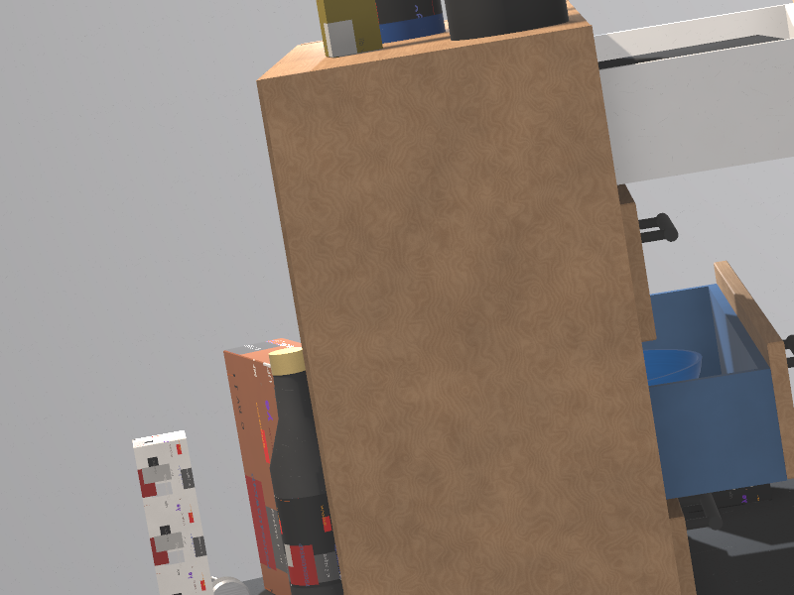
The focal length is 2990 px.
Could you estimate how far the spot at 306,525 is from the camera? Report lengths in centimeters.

241 centimeters

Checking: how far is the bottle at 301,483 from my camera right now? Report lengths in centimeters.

241 centimeters

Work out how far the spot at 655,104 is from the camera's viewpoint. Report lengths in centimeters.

209 centimeters

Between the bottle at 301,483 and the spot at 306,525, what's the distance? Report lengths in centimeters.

3 centimeters

